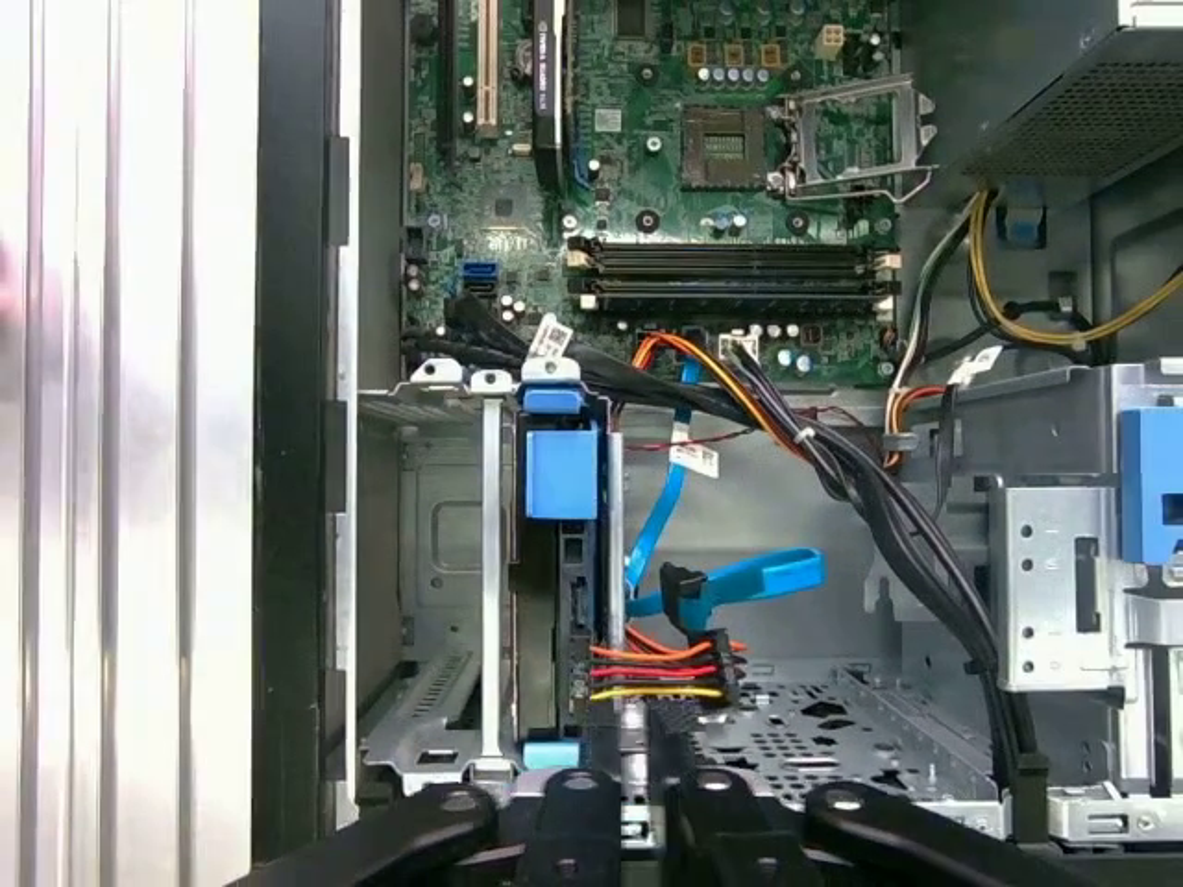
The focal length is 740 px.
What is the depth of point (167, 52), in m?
0.383
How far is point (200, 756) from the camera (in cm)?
37.2
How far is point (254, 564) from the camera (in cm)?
20.1
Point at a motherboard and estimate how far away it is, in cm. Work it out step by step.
Pixel: (605, 176)
Endpoints: (409, 193), (886, 193)
Size in the image = 886 - 409 = 477 px
True size ~ 23.0 cm
Distance = focal length * true size / size in the image = 740 * 23.0 / 477 = 35.7 cm
